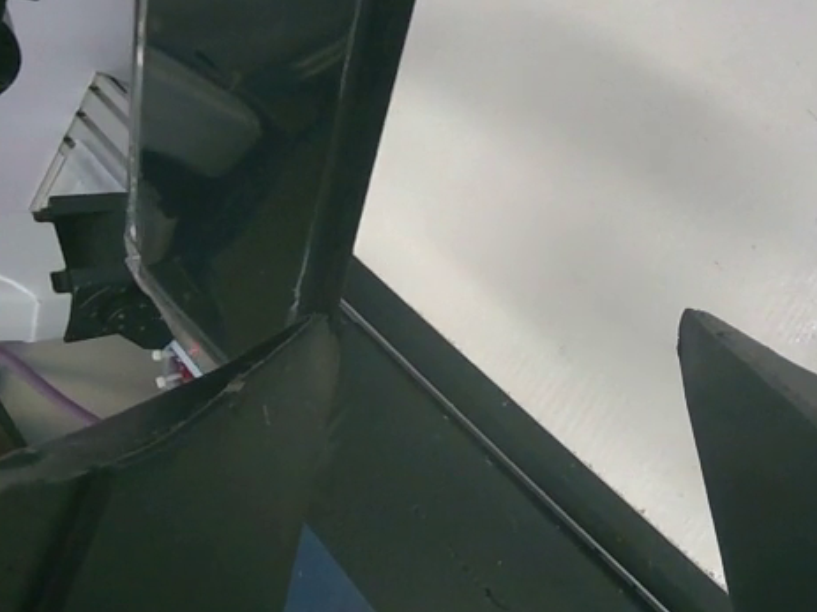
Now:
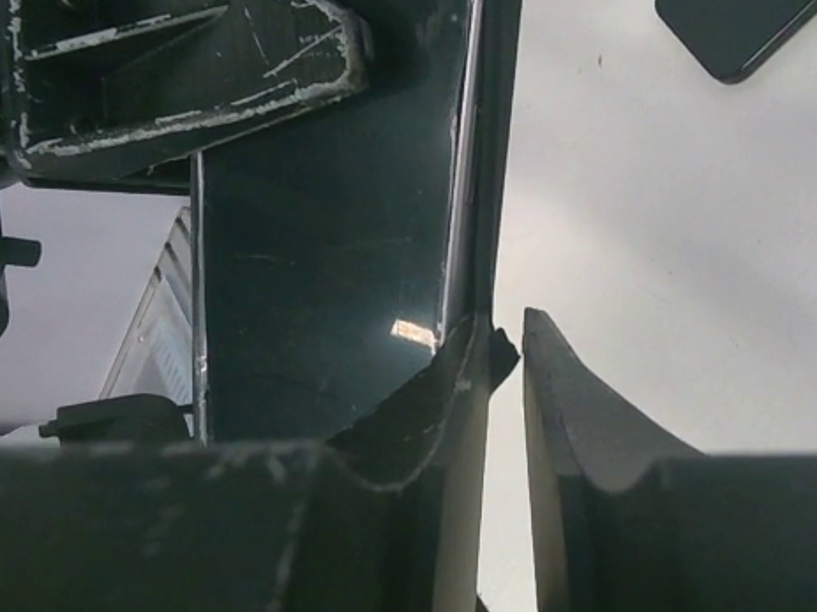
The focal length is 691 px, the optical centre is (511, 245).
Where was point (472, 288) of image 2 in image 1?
moved
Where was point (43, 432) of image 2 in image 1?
[38, 217]
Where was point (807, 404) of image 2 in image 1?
[719, 132]
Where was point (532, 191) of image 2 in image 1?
[491, 12]
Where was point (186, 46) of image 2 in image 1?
moved
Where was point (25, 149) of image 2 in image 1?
moved
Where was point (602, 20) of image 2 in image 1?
out of view
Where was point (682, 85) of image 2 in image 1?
out of view
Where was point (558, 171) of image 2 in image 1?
out of view
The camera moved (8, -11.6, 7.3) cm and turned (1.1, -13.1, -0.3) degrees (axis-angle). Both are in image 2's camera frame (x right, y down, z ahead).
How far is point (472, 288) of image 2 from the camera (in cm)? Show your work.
Same point in image 1: it moved, so can't triangulate
Depth by eye: about 14.2 cm
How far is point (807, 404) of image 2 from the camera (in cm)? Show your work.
Same point in image 1: (719, 132)
Lens distortion: small
With the camera's turn undone = (719, 132) rotated by (-1.1, 13.1, 0.3) degrees = (907, 136)
Disparity in y = 136 - 404 = -268 px
Pixels from centre = 136 - 245 = -109 px
Depth = (focal length * move down - pixels from centre * move ahead) / disparity = (691 * (-11.6) - (-109) * 7.3) / (-268) = (-8015.6 - (-795.7)) / (-268) = -7219.9 / (-268) = 26.9 cm
